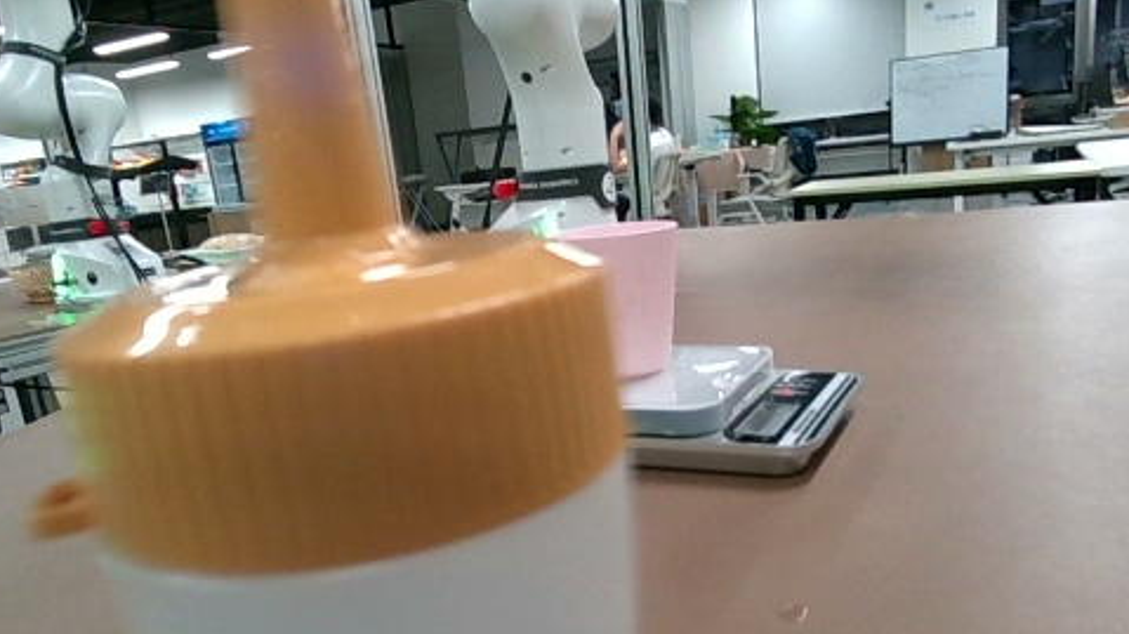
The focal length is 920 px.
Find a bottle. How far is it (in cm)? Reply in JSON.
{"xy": [354, 491], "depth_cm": 8.3}
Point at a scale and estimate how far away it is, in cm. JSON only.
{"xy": [724, 411], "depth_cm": 48.3}
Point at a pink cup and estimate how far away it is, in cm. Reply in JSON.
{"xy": [637, 251], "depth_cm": 50.3}
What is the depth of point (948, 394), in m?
0.568
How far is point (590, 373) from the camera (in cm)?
9.7
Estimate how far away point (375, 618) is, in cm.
8.7
